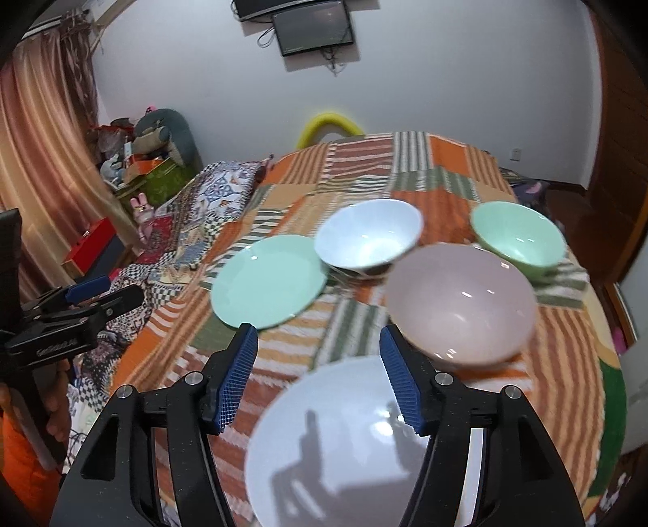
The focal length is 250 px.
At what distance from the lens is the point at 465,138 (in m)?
1.21

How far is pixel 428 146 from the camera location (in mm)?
580

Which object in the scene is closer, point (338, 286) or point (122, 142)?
point (338, 286)

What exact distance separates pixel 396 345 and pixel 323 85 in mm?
1488

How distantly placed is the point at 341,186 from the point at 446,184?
24.6 centimetres

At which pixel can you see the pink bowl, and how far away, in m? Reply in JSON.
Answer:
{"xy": [462, 300], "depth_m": 0.241}

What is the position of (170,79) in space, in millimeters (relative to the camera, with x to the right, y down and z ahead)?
(-973, -1261, 1076)

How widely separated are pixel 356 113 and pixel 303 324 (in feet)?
4.52

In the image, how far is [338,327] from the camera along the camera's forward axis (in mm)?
258

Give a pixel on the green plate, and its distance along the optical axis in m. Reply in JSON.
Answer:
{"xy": [269, 281], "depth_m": 0.369}

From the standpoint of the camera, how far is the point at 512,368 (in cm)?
16.7

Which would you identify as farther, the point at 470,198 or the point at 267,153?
the point at 267,153

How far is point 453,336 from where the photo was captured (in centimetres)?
22.6

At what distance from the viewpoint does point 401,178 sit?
0.52 m

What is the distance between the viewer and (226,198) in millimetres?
719

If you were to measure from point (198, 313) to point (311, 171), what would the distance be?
0.52 meters

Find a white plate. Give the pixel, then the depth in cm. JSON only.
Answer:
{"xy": [344, 437], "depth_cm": 17.7}

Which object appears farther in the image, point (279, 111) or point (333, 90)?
point (279, 111)

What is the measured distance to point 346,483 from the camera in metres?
0.15

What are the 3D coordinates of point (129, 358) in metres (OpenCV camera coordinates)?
(-0.342, 0.161, 0.340)
